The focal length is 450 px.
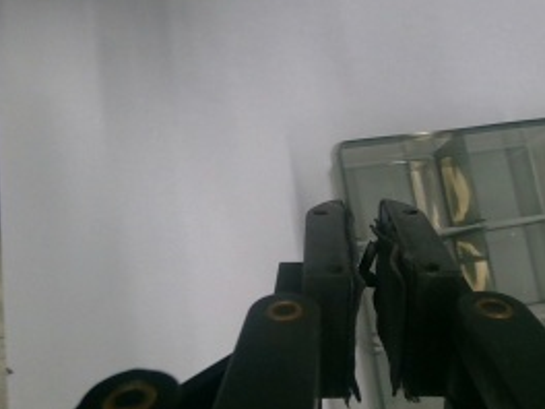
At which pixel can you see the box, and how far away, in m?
[527, 178], 0.254 m

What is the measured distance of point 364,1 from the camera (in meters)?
0.272

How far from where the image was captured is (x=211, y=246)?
0.245 m

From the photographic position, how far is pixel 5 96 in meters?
0.257

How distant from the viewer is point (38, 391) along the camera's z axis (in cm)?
23.3

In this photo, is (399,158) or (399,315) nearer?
(399,315)

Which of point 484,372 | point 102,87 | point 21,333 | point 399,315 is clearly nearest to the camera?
point 484,372

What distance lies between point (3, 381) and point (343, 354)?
25.2 cm

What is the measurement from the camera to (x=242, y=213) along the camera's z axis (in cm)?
24.9

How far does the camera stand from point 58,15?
0.264 metres

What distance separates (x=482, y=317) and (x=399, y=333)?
18 mm

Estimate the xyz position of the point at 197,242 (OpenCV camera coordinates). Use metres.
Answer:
(-0.039, 0.020, 0.246)

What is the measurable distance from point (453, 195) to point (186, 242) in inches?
5.99

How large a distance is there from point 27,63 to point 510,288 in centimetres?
29.7

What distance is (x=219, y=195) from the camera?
0.250 meters

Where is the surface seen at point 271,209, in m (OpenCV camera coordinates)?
(0.000, 0.003, 0.249)

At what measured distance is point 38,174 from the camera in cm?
25.0

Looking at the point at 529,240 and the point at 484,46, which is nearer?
the point at 529,240
